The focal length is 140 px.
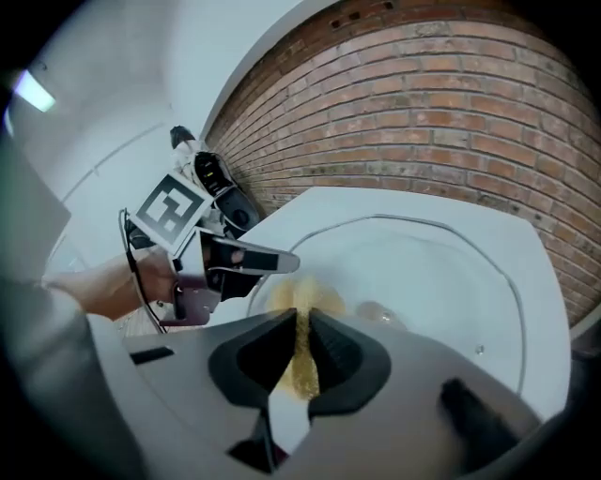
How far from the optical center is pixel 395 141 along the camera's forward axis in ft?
1.26

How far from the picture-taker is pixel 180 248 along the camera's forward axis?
11.0 centimetres

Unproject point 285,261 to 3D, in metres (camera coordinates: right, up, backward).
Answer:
(-0.021, -0.027, -0.175)

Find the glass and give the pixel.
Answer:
(441,273)

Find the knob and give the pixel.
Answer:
(377,315)

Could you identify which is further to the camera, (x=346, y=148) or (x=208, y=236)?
(x=346, y=148)

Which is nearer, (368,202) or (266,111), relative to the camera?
(368,202)

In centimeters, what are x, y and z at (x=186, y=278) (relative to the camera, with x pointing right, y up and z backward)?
(-11.3, -3.8, -11.4)

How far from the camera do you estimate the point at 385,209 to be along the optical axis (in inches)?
13.78

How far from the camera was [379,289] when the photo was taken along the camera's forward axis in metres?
0.20

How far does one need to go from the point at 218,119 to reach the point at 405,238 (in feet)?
5.48

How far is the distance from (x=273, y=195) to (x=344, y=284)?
1.10 m

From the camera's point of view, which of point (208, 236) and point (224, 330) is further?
point (208, 236)

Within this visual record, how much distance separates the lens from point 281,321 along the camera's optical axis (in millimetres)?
85

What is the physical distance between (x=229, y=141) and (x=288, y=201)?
86.3 centimetres

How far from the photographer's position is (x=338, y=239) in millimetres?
317

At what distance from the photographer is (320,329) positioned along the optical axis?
85mm

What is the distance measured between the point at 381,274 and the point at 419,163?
45.3 cm

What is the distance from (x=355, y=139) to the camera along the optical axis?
479 millimetres
